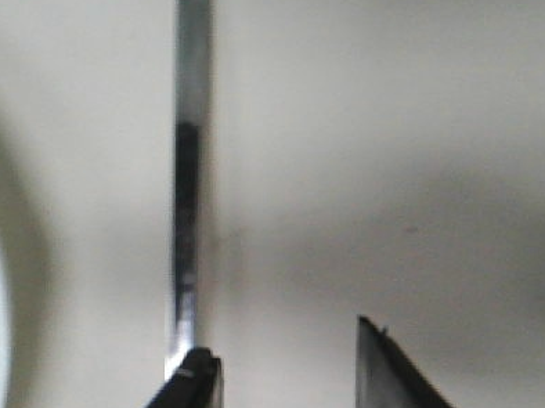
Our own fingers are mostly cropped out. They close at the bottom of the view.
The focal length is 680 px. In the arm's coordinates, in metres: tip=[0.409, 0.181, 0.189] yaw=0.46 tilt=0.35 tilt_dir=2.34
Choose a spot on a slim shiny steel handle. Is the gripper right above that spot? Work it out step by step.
Slim shiny steel handle: pixel (194, 0)
Going straight down, the gripper lands at: (324, 318)
Gap right in the picture ≈ -0.033 m
Gap up in the picture ≈ 0.087 m
Picture right, in the arm's axes = (cos(yaw), sin(yaw)) = (cos(0.46), sin(0.46)) = (0.896, 0.444)
Picture up, in the arm's axes = (-sin(yaw), cos(yaw)) = (-0.444, 0.896)
Move = gap right * picture right + gap up * picture up = -0.033 * (0.896, 0.444) + 0.087 * (-0.444, 0.896) = (-0.068, 0.063) m
Target = tip + move = (0.409, 0.181) + (-0.068, 0.063) = (0.341, 0.244) m
Length of the move = sqrt((-0.068)^2 + 0.063^2) = 0.093 m
Lined up (within 0.02 m)? 0.093 >= 0.02, so no
